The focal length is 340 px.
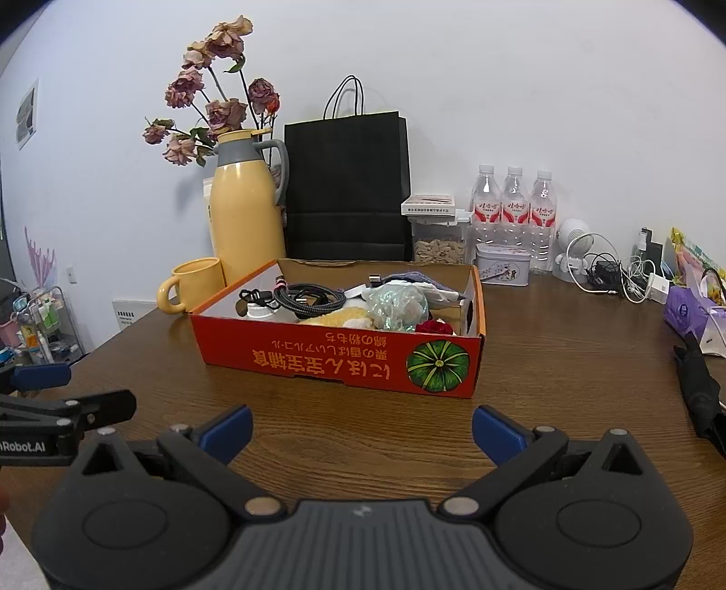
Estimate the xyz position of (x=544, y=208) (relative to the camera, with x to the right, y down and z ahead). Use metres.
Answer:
(0.372, -0.244, 0.594)

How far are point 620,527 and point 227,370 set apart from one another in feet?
1.33

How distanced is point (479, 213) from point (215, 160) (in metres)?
0.70

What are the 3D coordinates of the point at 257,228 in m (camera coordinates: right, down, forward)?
(-0.195, -0.180, 0.574)

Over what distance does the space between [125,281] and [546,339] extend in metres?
1.38

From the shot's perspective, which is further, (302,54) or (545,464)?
(302,54)

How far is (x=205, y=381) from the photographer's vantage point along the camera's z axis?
366mm

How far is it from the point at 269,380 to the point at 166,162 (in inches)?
34.76

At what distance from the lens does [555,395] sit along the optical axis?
1.020ft

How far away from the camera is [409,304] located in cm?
34.4

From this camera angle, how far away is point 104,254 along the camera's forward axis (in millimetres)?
1055

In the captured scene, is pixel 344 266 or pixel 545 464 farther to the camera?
pixel 344 266

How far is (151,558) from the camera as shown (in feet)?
0.12

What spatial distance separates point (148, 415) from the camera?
306 mm

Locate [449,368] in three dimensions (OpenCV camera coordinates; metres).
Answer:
(0.079, 0.038, 0.306)

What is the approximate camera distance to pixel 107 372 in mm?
385

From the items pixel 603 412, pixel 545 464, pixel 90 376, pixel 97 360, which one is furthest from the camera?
pixel 97 360

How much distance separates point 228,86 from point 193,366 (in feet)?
2.48

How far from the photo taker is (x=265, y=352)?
0.36 metres

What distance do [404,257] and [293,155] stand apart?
1.048 ft

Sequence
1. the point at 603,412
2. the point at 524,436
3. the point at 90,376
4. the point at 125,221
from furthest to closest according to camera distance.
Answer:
the point at 125,221 > the point at 90,376 > the point at 603,412 > the point at 524,436

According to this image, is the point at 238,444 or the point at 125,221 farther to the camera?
the point at 125,221

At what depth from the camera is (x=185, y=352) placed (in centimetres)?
43.0
